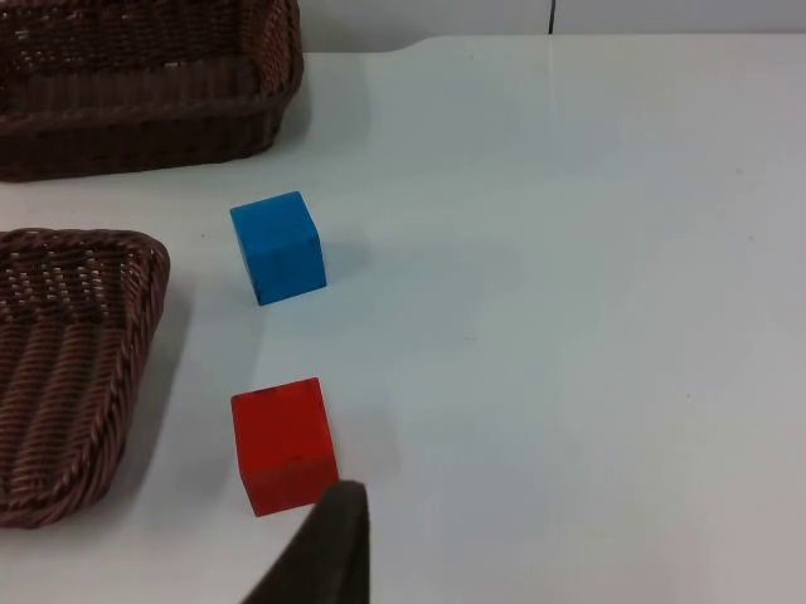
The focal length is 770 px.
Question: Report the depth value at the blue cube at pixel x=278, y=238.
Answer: 48.5 cm

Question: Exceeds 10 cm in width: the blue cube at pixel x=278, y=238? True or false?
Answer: false

